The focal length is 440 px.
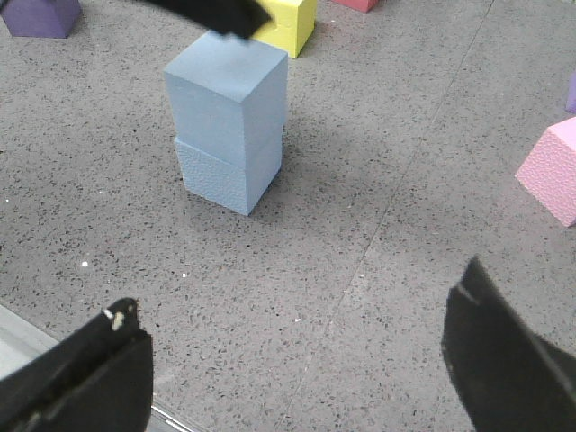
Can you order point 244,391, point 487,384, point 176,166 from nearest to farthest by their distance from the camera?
point 487,384, point 244,391, point 176,166

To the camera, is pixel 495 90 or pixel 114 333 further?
pixel 495 90

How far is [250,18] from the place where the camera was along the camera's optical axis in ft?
0.685

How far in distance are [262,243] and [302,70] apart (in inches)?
8.56

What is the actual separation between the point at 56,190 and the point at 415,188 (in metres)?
0.300

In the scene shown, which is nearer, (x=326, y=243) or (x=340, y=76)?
(x=326, y=243)

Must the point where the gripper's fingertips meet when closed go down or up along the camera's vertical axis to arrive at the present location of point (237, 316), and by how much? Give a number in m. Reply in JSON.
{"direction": "down", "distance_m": 0.045}

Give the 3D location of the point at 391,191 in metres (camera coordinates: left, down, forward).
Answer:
(-0.091, -0.012, 0.378)

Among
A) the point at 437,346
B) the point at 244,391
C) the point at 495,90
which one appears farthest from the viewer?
the point at 495,90

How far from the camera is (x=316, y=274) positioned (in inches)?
12.96

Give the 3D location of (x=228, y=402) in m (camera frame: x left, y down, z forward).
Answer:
(0.035, 0.122, 0.275)

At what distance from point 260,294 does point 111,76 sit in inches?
11.26

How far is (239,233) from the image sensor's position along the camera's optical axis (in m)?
0.348

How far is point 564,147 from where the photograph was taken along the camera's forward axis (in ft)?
1.105

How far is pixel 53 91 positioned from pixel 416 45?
38.7cm

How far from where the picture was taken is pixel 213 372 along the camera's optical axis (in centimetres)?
28.6

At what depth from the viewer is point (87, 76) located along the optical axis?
1.485 feet

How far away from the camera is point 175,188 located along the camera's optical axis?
1.222 feet

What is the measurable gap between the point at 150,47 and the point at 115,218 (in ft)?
0.740

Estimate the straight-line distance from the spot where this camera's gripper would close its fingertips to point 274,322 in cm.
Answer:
19.6

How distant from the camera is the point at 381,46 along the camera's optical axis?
501 millimetres

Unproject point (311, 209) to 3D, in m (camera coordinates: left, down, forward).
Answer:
(-0.022, 0.003, 0.364)

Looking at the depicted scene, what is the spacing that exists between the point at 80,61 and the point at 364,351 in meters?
0.401

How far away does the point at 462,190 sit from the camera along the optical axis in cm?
38.1

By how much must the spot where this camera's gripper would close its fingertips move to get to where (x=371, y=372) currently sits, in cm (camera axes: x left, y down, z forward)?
(-5.3, 7.6, 17.2)

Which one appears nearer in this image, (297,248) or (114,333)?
(114,333)

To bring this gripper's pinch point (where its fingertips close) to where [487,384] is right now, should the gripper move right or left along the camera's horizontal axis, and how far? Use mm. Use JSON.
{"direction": "right", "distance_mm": 39}
